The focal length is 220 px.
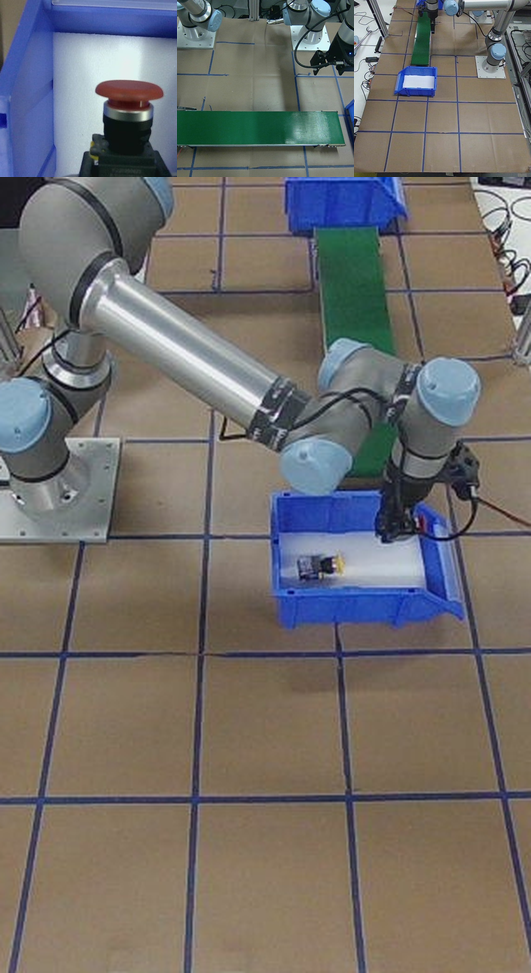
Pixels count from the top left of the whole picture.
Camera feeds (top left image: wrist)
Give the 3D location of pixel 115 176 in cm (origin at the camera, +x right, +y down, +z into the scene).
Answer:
(1.5, 4.9, 12.1)

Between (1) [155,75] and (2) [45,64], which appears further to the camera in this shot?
(1) [155,75]

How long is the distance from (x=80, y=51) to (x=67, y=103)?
0.203 ft

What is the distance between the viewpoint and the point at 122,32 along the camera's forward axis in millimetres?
227

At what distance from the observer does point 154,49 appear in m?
0.231

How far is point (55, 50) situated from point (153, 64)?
0.110m

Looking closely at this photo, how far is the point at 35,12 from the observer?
0.600ft

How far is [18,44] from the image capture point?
0.165 meters

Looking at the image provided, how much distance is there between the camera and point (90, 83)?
24.5 centimetres

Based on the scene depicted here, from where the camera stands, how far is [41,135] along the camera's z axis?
21.5cm

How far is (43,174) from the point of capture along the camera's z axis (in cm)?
22.4

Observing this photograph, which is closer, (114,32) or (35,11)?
(35,11)

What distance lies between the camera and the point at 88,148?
0.264 metres

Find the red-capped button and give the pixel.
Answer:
[129,92]

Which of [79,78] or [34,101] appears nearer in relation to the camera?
[34,101]

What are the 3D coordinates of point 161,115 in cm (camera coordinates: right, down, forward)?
(8.6, 3.2, 24.8)

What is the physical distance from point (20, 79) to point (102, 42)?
10.9 centimetres

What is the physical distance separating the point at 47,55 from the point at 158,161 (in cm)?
14.3
